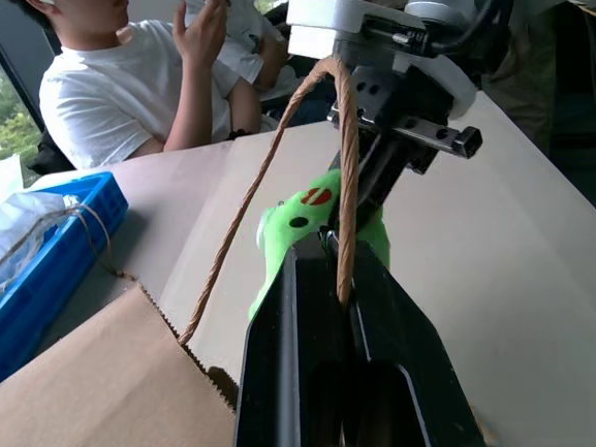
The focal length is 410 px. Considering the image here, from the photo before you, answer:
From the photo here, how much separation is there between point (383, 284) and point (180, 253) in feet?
1.262

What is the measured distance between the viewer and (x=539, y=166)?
1.283 feet

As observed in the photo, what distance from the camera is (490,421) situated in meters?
0.217

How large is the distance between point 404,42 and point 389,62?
19 mm

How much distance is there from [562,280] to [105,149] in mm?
754

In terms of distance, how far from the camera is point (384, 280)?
7.1 cm

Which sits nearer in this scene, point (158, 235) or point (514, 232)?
point (514, 232)

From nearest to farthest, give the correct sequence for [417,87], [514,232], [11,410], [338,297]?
[338,297] → [11,410] → [417,87] → [514,232]

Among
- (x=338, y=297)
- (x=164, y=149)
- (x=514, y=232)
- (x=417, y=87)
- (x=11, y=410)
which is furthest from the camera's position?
(x=164, y=149)

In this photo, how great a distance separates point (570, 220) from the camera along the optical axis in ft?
1.060

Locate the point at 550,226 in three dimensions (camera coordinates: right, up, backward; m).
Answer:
(0.199, -0.003, -0.325)

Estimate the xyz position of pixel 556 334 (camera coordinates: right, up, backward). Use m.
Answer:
(0.157, -0.068, -0.249)

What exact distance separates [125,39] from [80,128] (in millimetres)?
210

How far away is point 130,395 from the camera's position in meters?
0.134

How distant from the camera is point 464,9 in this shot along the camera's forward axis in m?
0.206

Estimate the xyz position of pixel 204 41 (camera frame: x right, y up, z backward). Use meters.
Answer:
(-0.173, 0.334, -0.748)

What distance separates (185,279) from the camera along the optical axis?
39.1 cm

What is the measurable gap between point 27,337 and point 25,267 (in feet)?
0.218

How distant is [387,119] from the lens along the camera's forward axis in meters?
0.189

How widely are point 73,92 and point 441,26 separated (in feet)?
2.562

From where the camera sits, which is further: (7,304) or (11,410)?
(7,304)

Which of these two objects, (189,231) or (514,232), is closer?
(514,232)

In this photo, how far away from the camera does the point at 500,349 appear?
9.87 inches
